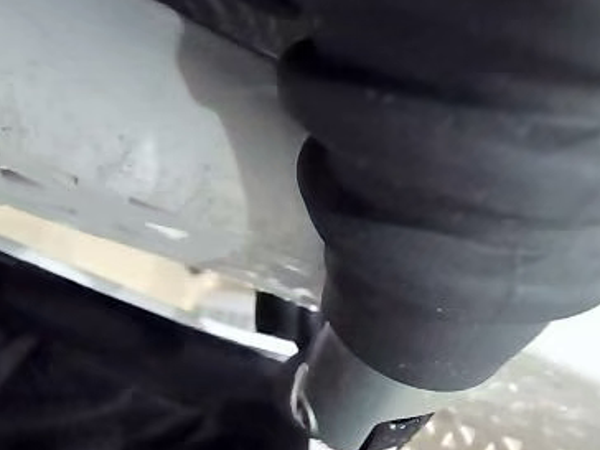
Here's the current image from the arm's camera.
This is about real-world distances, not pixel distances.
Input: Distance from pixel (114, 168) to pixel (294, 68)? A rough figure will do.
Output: 3 centimetres
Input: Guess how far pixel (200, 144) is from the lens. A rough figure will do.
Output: 7 centimetres
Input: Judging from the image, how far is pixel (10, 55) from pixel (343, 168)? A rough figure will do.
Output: 5 centimetres
